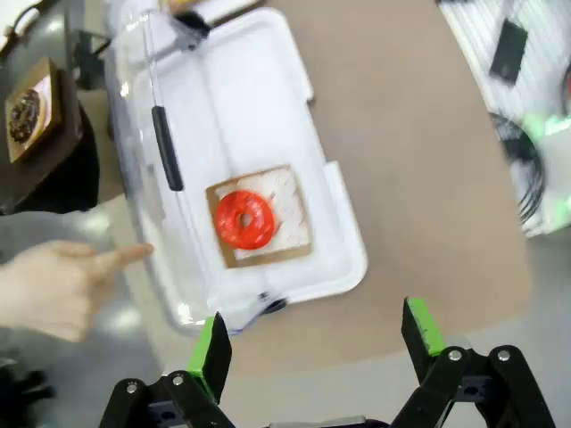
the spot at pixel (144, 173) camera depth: 46.7 cm
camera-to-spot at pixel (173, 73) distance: 46.6 cm
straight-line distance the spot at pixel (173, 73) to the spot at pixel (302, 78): 20.9 cm
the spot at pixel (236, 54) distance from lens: 45.1 cm
